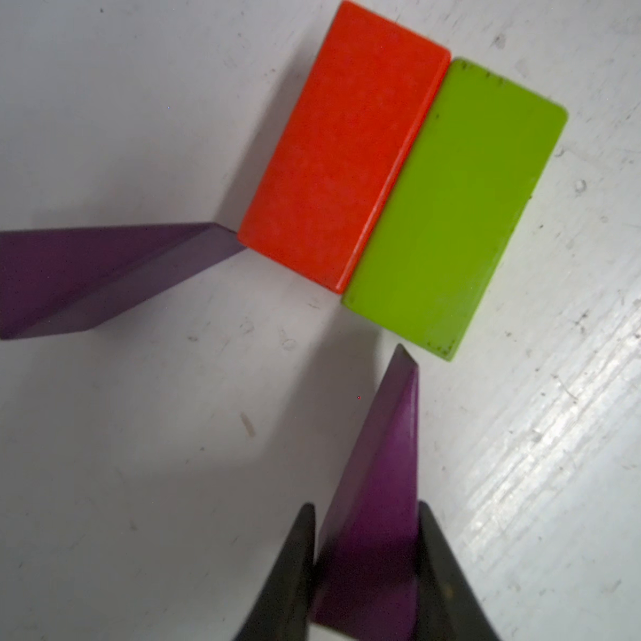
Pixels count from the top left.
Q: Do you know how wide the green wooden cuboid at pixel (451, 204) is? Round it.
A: about 3 cm
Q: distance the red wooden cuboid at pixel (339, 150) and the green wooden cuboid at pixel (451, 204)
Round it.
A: about 3 cm
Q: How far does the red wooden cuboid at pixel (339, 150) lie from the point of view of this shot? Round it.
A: about 8 cm
